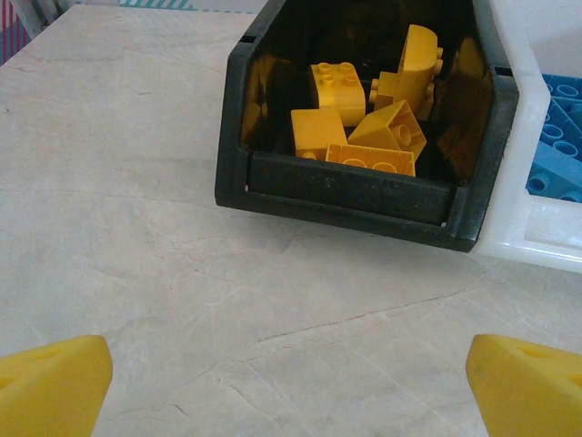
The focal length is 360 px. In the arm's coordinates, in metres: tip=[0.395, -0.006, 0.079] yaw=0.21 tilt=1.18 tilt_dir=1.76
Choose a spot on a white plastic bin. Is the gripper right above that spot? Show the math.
White plastic bin: at (532, 232)
Where the gripper would land: (282, 413)
Error right in the picture: about 0.103 m
Error up in the picture: about 0.058 m
Picture right, in the arm's axes = (cos(yaw), sin(yaw)) = (cos(0.21), sin(0.21)) = (0.978, 0.208)
Picture up, in the arm's axes = (-sin(yaw), cos(yaw)) = (-0.208, 0.978)
Move = error right * picture right + error up * picture up = 0.103 * (0.978, 0.208) + 0.058 * (-0.208, 0.978) = (0.089, 0.078) m
Target = tip + move = (0.395, -0.006) + (0.089, 0.078) = (0.484, 0.072) m
Distance to move = sqrt(0.089^2 + 0.078^2) = 0.118 m
Lined up (within 0.02 m)? 0.118 >= 0.02, so no
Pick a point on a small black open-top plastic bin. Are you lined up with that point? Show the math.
Small black open-top plastic bin: at (346, 187)
Where the gripper would land: (282, 413)
Error right in the picture: about 0.028 m
Error up in the picture: about 0.082 m
Picture right, in the arm's axes = (cos(yaw), sin(yaw)) = (cos(0.21), sin(0.21)) = (0.978, 0.208)
Picture up, in the arm's axes = (-sin(yaw), cos(yaw)) = (-0.208, 0.978)
Move = error right * picture right + error up * picture up = 0.028 * (0.978, 0.208) + 0.082 * (-0.208, 0.978) = (0.010, 0.086) m
Target = tip + move = (0.395, -0.006) + (0.010, 0.086) = (0.405, 0.080) m
Distance to move = sqrt(0.010^2 + 0.086^2) = 0.087 m
Lined up (within 0.02 m)? 0.087 >= 0.02, so no
